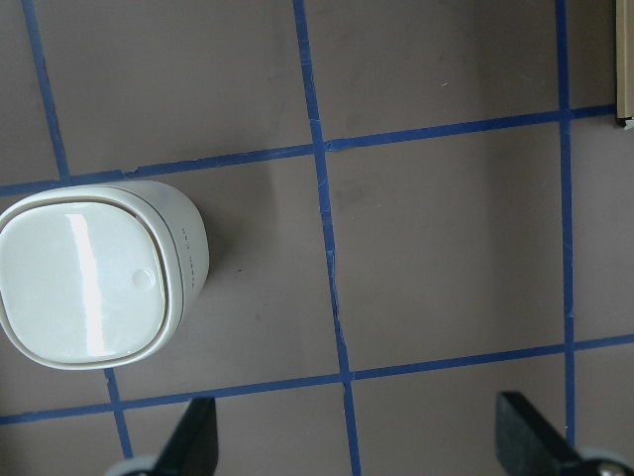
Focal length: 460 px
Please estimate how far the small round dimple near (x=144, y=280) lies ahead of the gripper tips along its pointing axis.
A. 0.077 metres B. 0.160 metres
B
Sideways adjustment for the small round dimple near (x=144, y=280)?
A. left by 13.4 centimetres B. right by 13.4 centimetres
A
